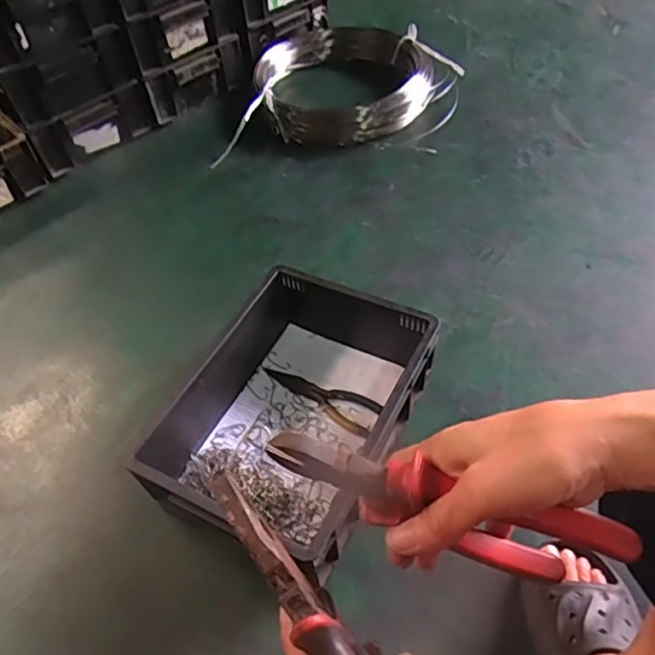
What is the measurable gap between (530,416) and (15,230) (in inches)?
45.21

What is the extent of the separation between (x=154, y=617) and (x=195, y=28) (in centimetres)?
109.3

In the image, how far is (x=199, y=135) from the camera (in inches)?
49.07

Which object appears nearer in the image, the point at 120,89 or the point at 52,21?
the point at 52,21

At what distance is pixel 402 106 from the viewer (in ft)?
3.879

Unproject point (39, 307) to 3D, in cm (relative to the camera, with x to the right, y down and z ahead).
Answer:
(-47.5, -3.3, 95.2)

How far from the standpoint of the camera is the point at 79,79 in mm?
1091

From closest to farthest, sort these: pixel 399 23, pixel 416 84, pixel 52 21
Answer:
pixel 52 21 → pixel 416 84 → pixel 399 23

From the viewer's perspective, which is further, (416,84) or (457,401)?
(416,84)

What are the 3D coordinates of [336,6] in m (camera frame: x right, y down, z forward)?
(0.025, -0.884, 1.588)

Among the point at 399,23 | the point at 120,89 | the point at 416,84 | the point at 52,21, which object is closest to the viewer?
the point at 52,21

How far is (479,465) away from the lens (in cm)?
25.9

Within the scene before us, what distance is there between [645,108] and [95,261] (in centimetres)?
113.4

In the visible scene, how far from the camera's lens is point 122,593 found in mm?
652

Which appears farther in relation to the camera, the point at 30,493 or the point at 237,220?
the point at 237,220

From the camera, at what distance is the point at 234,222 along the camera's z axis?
104.6 cm

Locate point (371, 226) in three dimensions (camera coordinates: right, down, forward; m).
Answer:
(0.077, -0.177, 1.013)

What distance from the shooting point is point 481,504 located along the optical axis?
0.255 metres

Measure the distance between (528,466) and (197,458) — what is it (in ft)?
1.845

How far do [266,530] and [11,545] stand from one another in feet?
1.893

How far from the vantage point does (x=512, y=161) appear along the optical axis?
109.7 cm

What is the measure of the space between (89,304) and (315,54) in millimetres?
798

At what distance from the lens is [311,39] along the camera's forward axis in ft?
4.298
